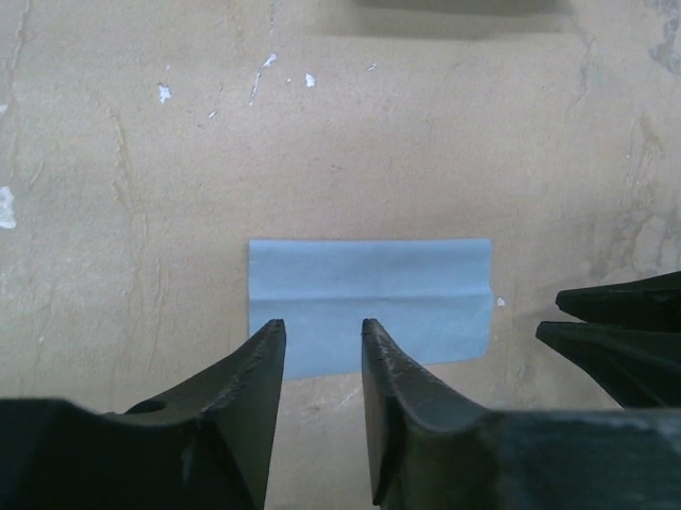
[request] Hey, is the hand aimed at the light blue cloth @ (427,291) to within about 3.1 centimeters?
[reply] no
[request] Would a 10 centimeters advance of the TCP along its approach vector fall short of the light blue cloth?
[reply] no
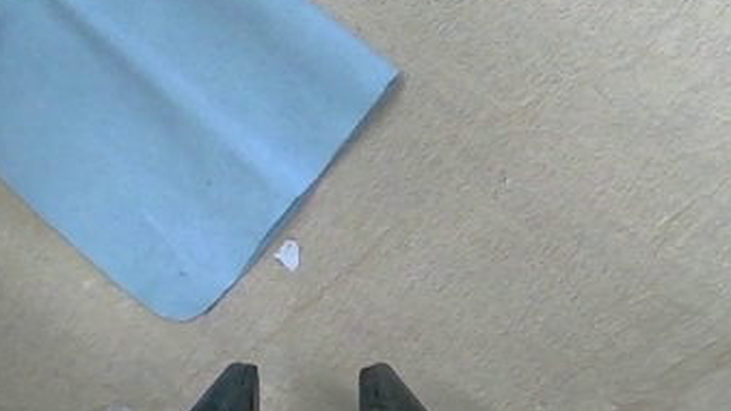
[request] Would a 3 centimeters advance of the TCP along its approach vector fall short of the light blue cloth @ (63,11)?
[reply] yes
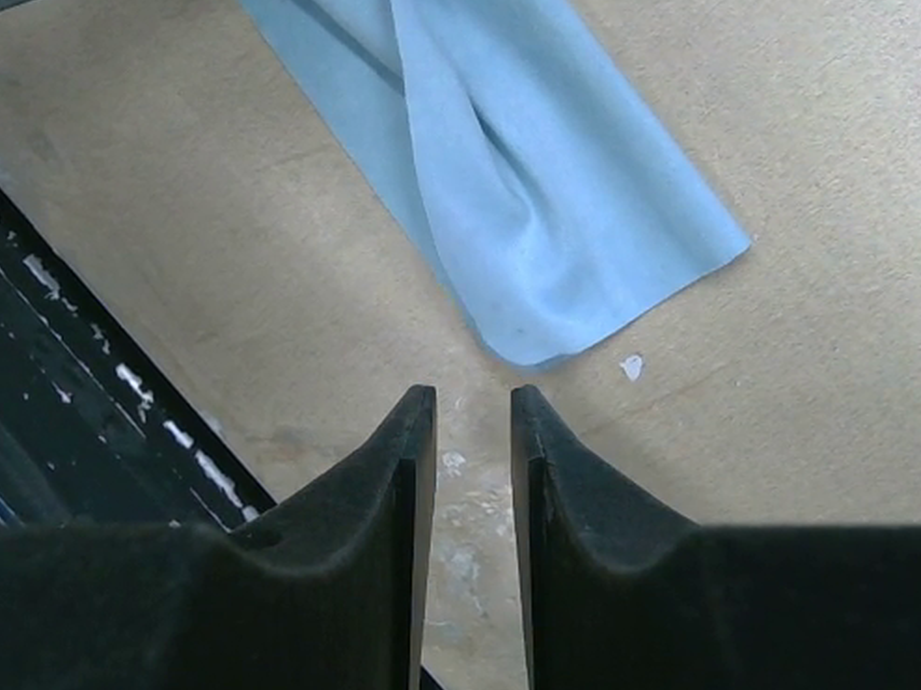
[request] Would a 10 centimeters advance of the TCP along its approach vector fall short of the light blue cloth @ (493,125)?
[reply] no
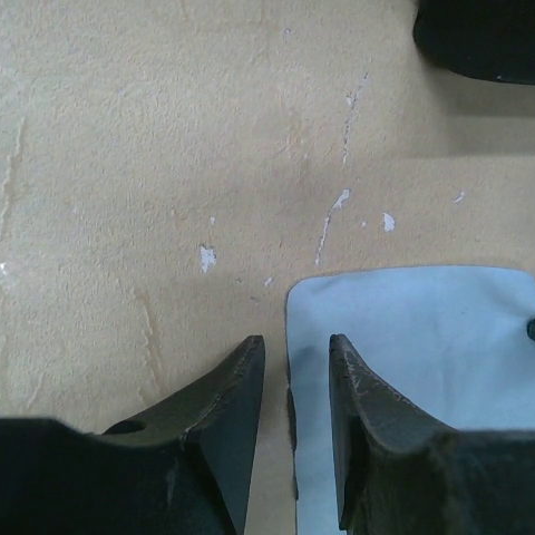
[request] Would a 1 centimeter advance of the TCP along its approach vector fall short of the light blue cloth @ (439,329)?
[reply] yes
